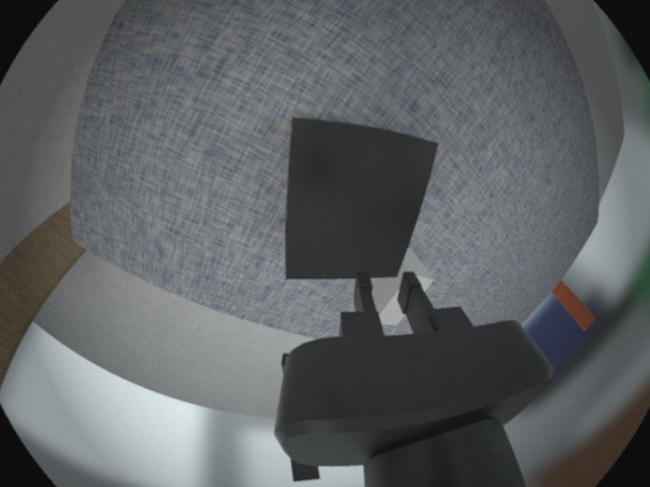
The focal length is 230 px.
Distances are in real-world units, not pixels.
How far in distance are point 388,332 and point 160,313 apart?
6.219 feet

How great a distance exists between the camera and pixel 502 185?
33.7cm

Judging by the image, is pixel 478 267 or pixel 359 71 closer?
pixel 359 71

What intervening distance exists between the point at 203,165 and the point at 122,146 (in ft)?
0.463

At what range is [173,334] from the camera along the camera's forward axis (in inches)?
66.17

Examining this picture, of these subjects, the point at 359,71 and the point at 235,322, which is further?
the point at 235,322

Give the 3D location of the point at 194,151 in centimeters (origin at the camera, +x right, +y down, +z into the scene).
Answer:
(-16.9, -11.9, 24.2)

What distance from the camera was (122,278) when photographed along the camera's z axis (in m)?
1.269

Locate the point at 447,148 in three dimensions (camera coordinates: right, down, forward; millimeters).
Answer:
(188, -145, 289)

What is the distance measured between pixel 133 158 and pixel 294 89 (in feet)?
0.801

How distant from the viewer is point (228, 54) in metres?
0.183

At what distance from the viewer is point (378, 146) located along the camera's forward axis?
0.182 m

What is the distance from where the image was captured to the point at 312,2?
0.158 meters

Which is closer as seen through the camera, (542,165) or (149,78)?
(149,78)

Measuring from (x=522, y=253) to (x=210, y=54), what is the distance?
2.621ft

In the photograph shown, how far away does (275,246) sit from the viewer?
1.113ft

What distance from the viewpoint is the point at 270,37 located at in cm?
18.1
